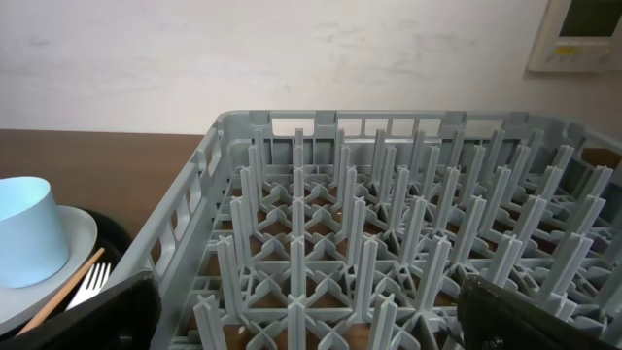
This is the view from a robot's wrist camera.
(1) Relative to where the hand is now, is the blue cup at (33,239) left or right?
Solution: Measured against the claw, the blue cup at (33,239) lies left.
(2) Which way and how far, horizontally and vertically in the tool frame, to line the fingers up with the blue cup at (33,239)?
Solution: Aligning the claw with the blue cup at (33,239) in the end effector's frame takes 0.215 metres left and 0.076 metres down.
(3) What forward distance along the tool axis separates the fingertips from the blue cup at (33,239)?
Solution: Measured along the approach axis, the fingertips are short of the blue cup at (33,239) by 0.126 metres.
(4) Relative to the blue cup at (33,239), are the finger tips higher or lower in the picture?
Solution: In the picture, the finger tips appear lower than the blue cup at (33,239).
